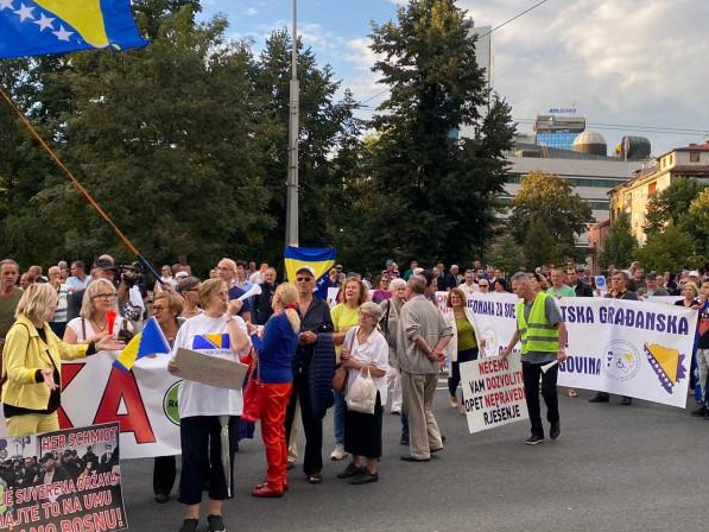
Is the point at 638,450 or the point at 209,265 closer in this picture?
the point at 638,450

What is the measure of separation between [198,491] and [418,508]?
1815 millimetres

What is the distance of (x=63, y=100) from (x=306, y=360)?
27464 mm

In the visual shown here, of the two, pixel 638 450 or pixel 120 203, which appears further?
pixel 120 203

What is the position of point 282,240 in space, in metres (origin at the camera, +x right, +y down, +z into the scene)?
(-3.46, -1.22, 42.27)

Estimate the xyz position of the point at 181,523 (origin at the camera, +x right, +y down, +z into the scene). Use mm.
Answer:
(-1312, 1946, 6757)

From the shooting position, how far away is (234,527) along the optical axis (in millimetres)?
6550

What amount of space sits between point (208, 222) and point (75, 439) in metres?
19.8

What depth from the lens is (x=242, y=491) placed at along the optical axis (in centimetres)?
772

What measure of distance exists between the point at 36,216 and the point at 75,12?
74.5ft

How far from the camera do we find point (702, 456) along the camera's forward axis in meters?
9.08

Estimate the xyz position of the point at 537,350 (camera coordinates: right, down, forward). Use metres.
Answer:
(2.06, 0.95, 9.95)

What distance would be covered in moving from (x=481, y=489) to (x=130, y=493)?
3025 millimetres

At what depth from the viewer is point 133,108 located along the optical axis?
24898 mm

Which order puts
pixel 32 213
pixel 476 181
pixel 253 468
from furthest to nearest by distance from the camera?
pixel 476 181 → pixel 32 213 → pixel 253 468

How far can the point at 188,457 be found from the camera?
6317 mm

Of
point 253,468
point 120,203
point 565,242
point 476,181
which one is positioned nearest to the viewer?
point 253,468

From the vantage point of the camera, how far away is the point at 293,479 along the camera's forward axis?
8209 mm

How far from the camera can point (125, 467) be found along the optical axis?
8.59 m

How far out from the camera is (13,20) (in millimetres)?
10059

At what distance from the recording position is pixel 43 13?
33.6ft

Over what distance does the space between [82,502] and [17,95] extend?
107ft

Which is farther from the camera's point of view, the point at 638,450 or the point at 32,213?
the point at 32,213
